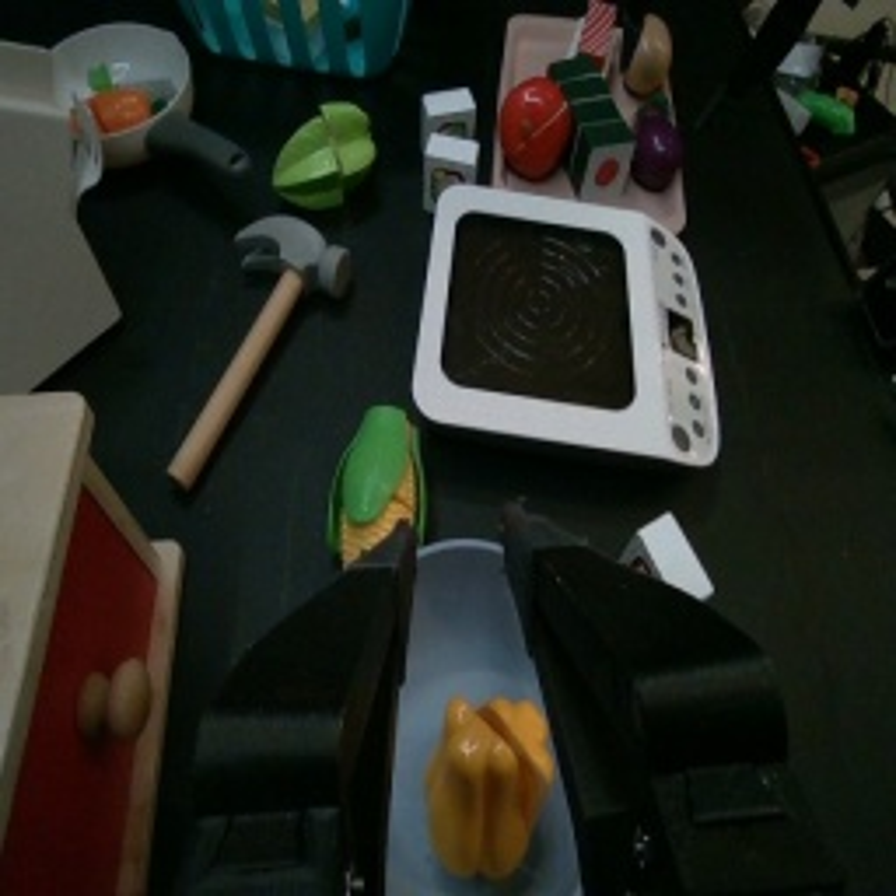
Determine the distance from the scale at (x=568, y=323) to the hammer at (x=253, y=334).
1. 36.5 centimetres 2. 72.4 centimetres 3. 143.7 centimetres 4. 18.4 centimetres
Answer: 4
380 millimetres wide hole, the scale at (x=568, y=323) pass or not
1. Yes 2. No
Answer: 1
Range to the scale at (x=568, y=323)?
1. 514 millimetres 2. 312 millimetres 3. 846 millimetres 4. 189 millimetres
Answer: 2
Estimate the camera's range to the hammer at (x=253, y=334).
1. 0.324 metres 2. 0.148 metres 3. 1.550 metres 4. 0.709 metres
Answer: 1
